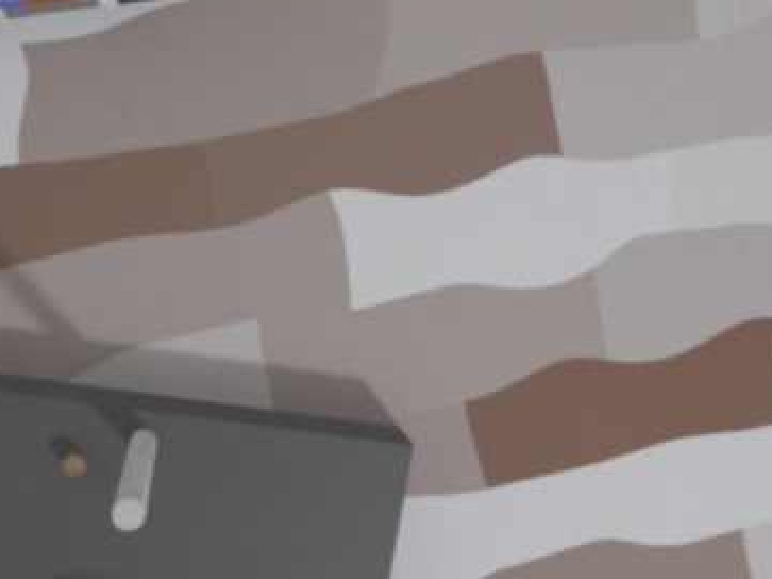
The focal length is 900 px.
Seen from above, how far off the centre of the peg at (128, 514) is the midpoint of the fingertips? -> 1.7 inches
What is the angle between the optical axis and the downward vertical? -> 13 deg
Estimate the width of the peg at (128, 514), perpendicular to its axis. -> 0.3 inches
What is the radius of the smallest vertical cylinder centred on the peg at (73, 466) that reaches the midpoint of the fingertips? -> 2.5 inches
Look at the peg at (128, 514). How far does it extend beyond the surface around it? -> 2.5 inches
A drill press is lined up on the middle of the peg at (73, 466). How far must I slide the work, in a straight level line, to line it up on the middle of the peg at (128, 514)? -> 0.8 inches
